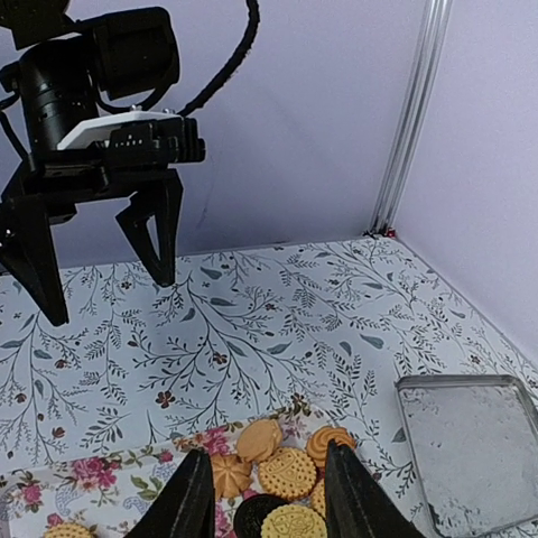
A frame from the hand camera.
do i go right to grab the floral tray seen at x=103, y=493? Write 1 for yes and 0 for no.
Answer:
0
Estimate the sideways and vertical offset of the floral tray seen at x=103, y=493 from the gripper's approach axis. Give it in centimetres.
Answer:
left: 12.4 cm and down: 17.4 cm
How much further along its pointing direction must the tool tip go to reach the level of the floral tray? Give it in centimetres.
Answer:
8.3 cm
